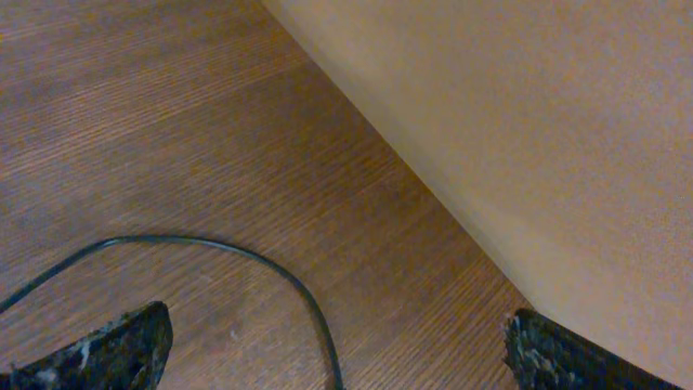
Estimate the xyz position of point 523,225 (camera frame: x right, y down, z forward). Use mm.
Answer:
(111, 20, 216)

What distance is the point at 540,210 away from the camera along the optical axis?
0.669 feet

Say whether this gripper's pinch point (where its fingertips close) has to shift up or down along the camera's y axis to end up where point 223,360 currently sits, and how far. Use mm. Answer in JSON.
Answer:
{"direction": "down", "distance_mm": 45}

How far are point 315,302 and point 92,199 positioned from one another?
0.132 meters

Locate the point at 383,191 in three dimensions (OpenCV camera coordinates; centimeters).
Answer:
(2.7, -0.2, 23.8)

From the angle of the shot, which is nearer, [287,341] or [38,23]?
[287,341]

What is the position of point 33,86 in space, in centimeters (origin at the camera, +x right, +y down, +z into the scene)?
(-18.5, -6.4, 20.8)

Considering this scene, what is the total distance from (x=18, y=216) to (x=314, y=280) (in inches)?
6.01

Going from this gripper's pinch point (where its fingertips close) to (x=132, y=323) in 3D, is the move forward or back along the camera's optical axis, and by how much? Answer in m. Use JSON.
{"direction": "back", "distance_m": 0.017}

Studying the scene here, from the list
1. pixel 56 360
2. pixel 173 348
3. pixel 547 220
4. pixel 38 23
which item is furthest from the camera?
pixel 38 23

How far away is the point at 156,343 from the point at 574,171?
0.645 ft

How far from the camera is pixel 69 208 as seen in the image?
18.2cm

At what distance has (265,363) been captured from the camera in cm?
17.2

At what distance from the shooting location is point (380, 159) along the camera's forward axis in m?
0.250

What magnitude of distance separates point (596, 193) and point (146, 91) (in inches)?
10.57

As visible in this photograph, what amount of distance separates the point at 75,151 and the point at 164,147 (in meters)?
0.046

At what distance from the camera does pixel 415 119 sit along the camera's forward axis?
24.4 centimetres

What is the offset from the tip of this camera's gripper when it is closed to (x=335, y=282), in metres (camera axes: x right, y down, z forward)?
(-0.005, 0.015, 0.106)

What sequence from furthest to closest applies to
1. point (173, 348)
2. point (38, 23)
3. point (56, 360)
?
point (38, 23)
point (173, 348)
point (56, 360)

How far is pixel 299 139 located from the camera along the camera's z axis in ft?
0.787

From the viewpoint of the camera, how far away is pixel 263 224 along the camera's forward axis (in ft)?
0.673

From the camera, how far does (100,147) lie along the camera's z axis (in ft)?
0.658

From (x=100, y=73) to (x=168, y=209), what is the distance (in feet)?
0.355

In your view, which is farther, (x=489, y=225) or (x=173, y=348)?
(x=489, y=225)

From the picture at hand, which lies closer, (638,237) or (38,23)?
(638,237)

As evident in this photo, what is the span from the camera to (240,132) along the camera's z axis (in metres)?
0.230

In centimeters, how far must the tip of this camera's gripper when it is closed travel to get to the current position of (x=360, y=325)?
10.5
